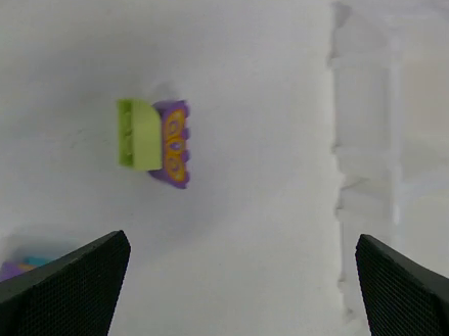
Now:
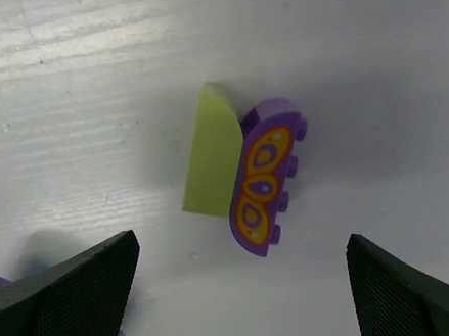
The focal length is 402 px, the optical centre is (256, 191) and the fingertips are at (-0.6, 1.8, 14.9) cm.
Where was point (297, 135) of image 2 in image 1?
[186, 114]
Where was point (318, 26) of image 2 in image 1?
[174, 57]
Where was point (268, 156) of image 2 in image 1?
[175, 127]
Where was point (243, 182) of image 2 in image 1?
[165, 144]
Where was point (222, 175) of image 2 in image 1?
[154, 142]
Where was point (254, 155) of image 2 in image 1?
[168, 128]
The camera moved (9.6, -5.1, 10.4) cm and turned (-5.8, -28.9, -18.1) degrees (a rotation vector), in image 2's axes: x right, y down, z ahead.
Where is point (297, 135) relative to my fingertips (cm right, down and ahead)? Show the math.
Match in image 1: (186, 114)
Lens distortion: small
With the camera's turn undone = (186, 114) rotated by (5.8, 28.9, 18.1) degrees = (430, 79)
Parallax in x = 430 − 297 = 133 px
Pixels from centre = 430 − 256 = 174 px
Depth = (focal length × move right − pixels from centre × move ahead) ÷ parallax = (402 × 9.6 − 174 × 10.4) ÷ 133 = (3859.2 − 1809.6) ÷ 133 = 2049.6 ÷ 133 = 15.4 cm
Right of the camera = (x − centre x) × depth ÷ focal length = (297 − 256) × 15.4 ÷ 402 = 1.6 cm
Down from the camera = (y − centre y) × depth ÷ focal length = (135 − 191) × 15.4 ÷ 402 = -2.1 cm
From the fingertips = (right, down, depth) − fingertips = (1.6, -2.1, 15.4) − (-0.6, 1.8, 14.9) = (2.2, -3.9, 0.5) cm
Between the fingers? no
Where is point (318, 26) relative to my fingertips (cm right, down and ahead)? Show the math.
Match in image 1: (174, 57)
Lens distortion: small
With the camera's turn undone = (174, 57) rotated by (5.8, 28.9, 18.1) degrees = (438, 14)
Parallax in x = 438 − 318 = 120 px
Pixels from centre = 438 − 256 = 182 px
Depth = (focal length × move right − pixels from centre × move ahead) ÷ parallax = (402 × 9.6 − 182 × 10.4) ÷ 120 = (3859.2 − 1892.8) ÷ 120 = 1966.4 ÷ 120 = 16.4 cm
Right of the camera = (x − centre x) × depth ÷ focal length = (318 − 256) × 16.4 ÷ 402 = 2.5 cm
Down from the camera = (y − centre y) × depth ÷ focal length = (26 − 191) × 16.4 ÷ 402 = -6.7 cm
From the fingertips = (right, down, depth) − fingertips = (2.5, -6.7, 16.4) − (-0.6, 1.8, 14.9) = (3.1, -8.5, 1.5) cm
Between the fingers? no
